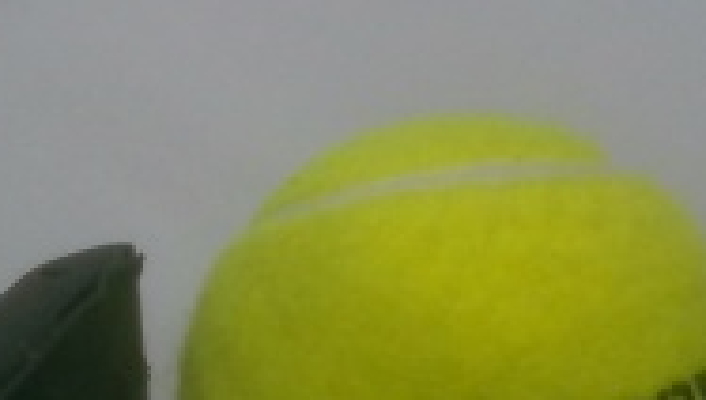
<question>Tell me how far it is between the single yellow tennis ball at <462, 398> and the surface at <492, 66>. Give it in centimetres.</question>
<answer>13.1 cm.</answer>
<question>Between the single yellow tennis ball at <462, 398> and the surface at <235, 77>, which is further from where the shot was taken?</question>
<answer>The surface at <235, 77>.</answer>
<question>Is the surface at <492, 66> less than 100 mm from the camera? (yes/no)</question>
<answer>No.</answer>
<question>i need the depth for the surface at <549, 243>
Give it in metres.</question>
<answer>0.080 m.</answer>
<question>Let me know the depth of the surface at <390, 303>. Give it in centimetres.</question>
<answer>7.8 cm.</answer>
